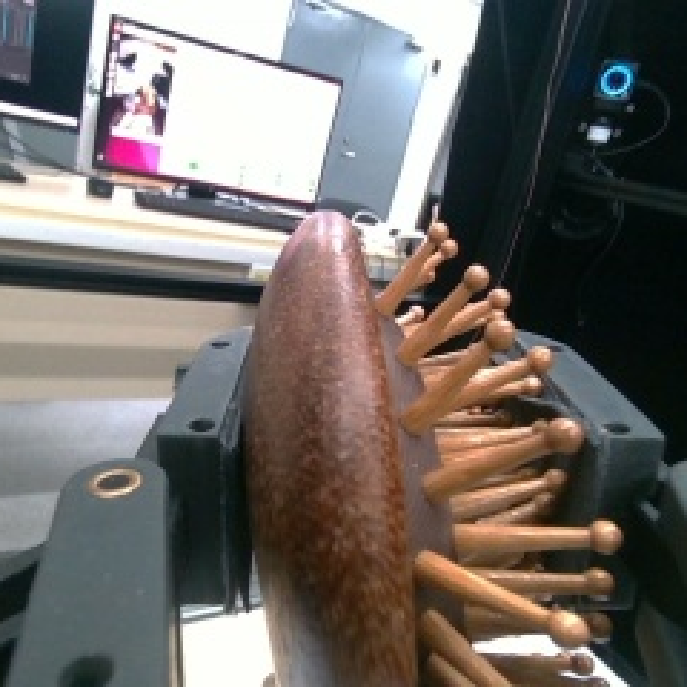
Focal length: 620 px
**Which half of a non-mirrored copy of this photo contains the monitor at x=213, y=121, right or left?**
left

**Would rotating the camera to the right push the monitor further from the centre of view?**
yes

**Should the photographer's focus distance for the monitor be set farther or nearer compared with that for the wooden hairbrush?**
farther

